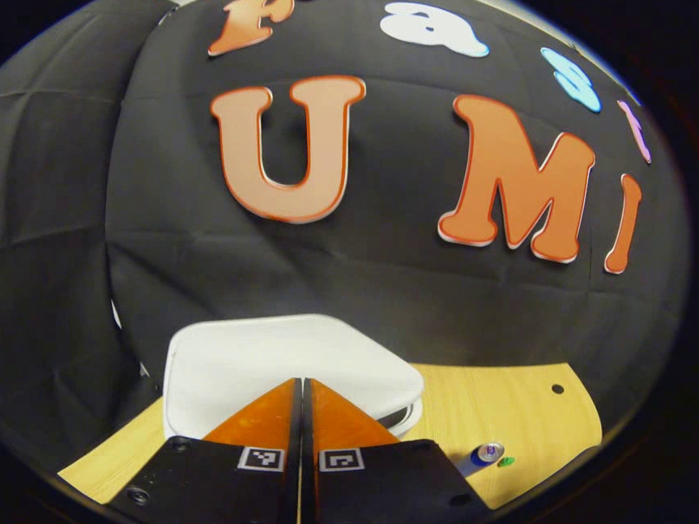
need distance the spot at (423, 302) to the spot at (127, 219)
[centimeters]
81.4 cm
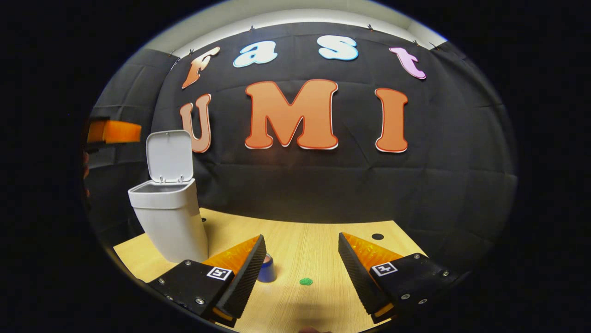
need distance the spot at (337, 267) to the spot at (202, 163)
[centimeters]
74.3 cm
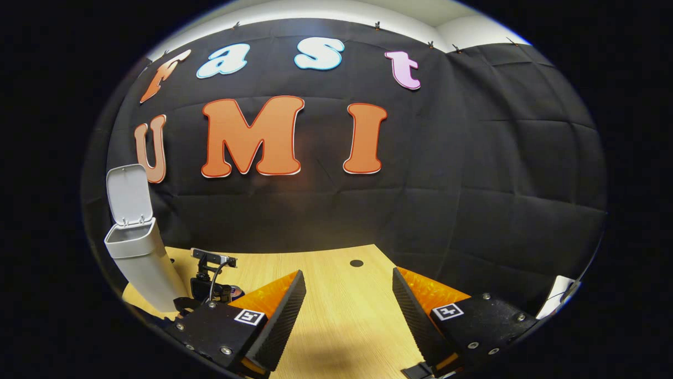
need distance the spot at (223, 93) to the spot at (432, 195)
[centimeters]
101.4 cm
